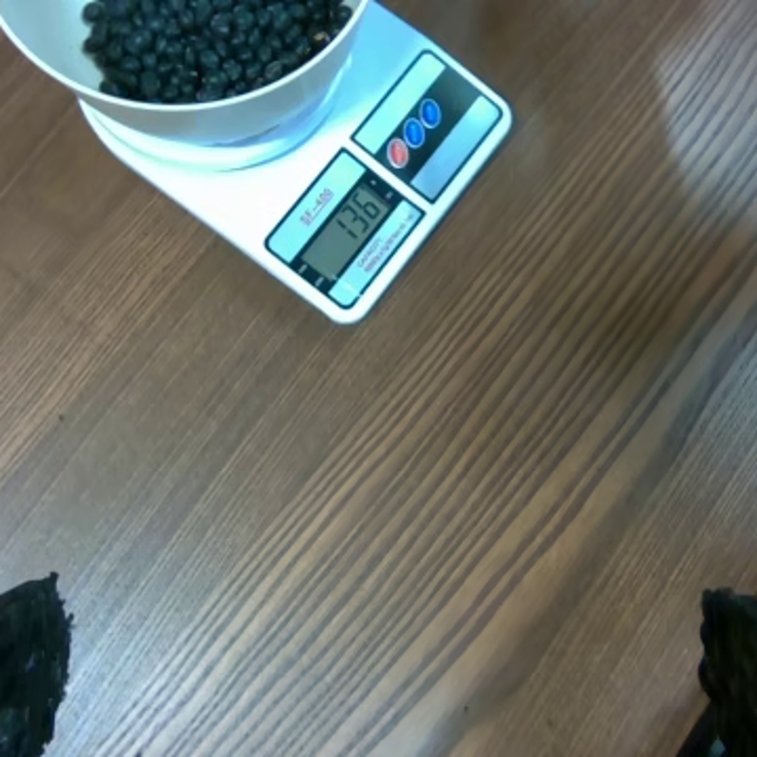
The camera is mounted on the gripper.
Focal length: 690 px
Which way should the end effector shift to line up with the round white bowl at (152,118), left or right? Format: JSON
=> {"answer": "left"}
What is the vertical displacement of the round white bowl at (152,118) from the gripper axis in the gripper's frame? (in inches) Format: JSON Use signs: + is down.
=> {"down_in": -1.8}
Question for the scene: gripper goes 20 inches ahead in its facing direction — is the round white bowl at (152,118) still beyond it? Format: JSON
=> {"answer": false}
